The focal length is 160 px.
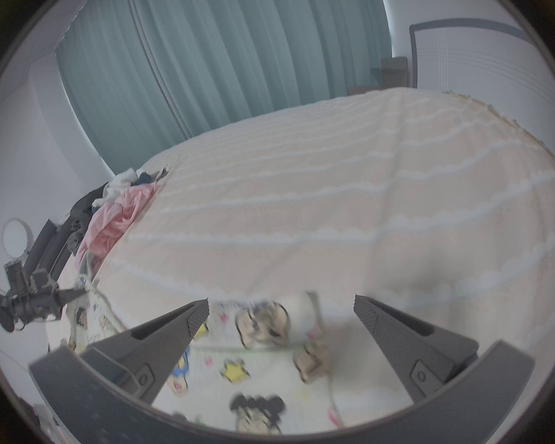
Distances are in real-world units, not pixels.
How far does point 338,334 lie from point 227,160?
1.489 feet

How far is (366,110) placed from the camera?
0.357m

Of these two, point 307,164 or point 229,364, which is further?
point 307,164

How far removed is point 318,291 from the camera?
0.441 ft

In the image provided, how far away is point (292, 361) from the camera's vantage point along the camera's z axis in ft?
0.296

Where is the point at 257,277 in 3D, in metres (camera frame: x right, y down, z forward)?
(-0.021, 0.058, 0.160)

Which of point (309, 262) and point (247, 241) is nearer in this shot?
point (309, 262)

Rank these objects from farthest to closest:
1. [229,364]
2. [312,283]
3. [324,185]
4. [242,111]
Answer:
1. [242,111]
2. [324,185]
3. [312,283]
4. [229,364]

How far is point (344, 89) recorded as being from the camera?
914mm

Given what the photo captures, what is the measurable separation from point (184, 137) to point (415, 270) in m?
1.714

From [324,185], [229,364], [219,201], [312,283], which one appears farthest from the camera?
[219,201]

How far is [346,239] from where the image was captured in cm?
15.9

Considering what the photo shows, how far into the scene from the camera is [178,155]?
699 millimetres

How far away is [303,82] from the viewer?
876mm

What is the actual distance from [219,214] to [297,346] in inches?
8.49

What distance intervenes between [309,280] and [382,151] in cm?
24.7

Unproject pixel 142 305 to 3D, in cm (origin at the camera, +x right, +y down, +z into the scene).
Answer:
(-19.4, 12.0, 16.5)

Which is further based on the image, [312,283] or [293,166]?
[293,166]

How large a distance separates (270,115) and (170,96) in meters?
1.011

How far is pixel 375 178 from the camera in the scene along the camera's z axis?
7.82 inches

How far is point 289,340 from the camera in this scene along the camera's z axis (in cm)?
10.2

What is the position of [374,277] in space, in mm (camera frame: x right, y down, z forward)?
(88, 50, 123)

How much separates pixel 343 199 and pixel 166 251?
28.4 centimetres
